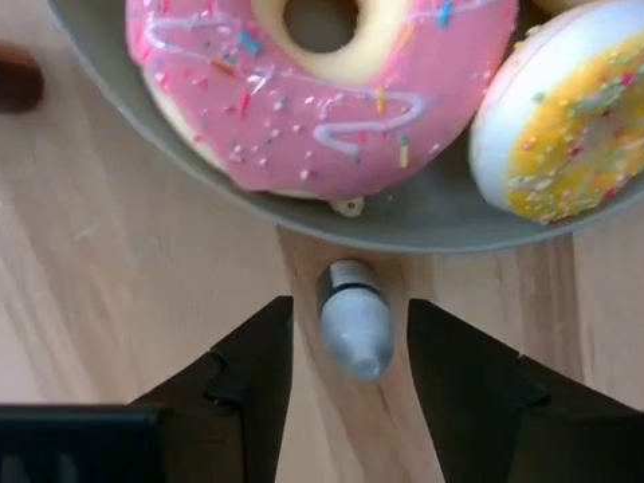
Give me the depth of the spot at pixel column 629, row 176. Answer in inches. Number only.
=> 4.0
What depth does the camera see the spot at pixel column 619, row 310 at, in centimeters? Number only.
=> 13.7
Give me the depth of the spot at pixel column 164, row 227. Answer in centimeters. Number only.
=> 12.7
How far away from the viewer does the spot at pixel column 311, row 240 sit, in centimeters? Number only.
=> 12.9
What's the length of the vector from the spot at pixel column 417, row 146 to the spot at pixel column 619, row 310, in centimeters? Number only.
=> 9.7
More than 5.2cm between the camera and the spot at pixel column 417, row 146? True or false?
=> True.
